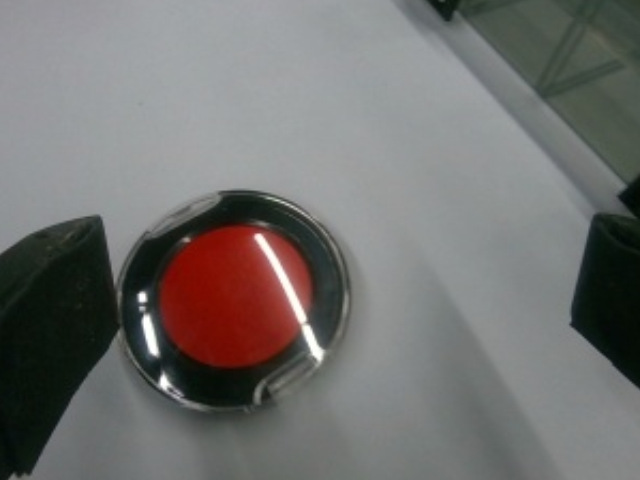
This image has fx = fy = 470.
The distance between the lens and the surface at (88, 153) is 15.1 centimetres.
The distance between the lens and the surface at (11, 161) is 14.9 centimetres.
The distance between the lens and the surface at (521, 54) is 16.6 centimetres.
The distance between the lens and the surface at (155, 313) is 11.9 centimetres.
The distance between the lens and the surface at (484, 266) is 13.6 centimetres.
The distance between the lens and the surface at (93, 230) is 8.0 centimetres.
